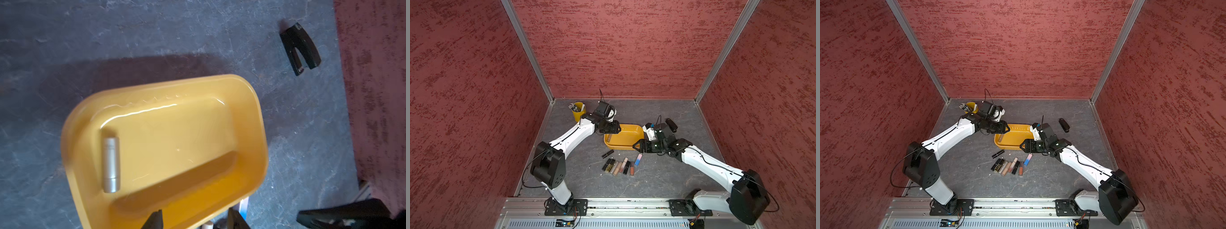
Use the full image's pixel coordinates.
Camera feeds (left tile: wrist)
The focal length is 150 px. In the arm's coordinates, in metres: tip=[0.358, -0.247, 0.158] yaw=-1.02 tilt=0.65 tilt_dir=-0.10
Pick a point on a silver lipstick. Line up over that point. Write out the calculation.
Silver lipstick: at (111, 164)
Going straight down, the gripper lands at: (155, 172)
Gap right in the picture ≈ -0.057 m
Gap up in the picture ≈ 0.018 m
Picture right, in the arm's axes = (cos(yaw), sin(yaw)) = (cos(-1.02), sin(-1.02)) = (0.523, -0.852)
Picture up, in the arm's axes = (-sin(yaw), cos(yaw)) = (0.852, 0.523)
Move = gap right × picture right + gap up × picture up = -0.057 × (0.523, -0.852) + 0.018 × (0.852, 0.523) = (-0.014, 0.058) m
Target = tip + move = (0.358, -0.247) + (-0.014, 0.058) = (0.344, -0.189) m
Length of the move = √((-0.014)² + 0.058²) = 0.060 m
Lined up to begin with (within 0.02 m)? 0.060 ≥ 0.02, so no
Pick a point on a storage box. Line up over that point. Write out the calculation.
Storage box: at (246, 130)
Going straight down, the gripper lands at: (155, 172)
Gap right in the picture ≈ 0.148 m
Gap up in the picture ≈ 0.061 m
Picture right, in the arm's axes = (cos(yaw), sin(yaw)) = (cos(-1.02), sin(-1.02)) = (0.523, -0.852)
Picture up, in the arm's axes = (-sin(yaw), cos(yaw)) = (0.852, 0.523)
Move = gap right × picture right + gap up × picture up = 0.148 × (0.523, -0.852) + 0.061 × (0.852, 0.523) = (0.129, -0.094) m
Target = tip + move = (0.358, -0.247) + (0.129, -0.094) = (0.487, -0.341) m
Length of the move = √(0.129² + (-0.094)²) = 0.160 m
Lined up to begin with (within 0.02 m)? 0.160 ≥ 0.02, so no
